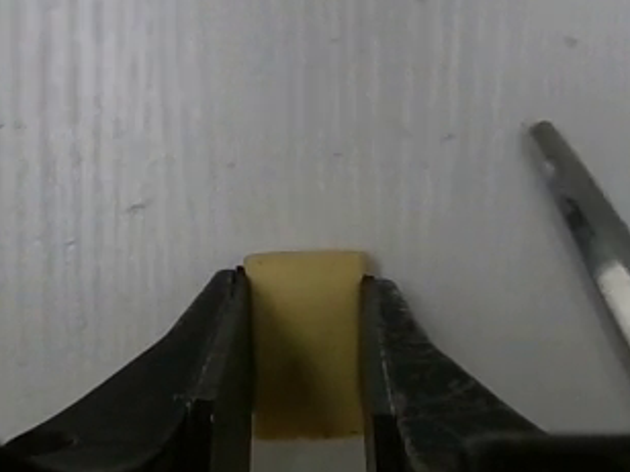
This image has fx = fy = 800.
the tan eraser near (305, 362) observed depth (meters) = 0.135
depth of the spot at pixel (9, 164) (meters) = 0.152
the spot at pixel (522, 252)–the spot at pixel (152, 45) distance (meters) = 0.080
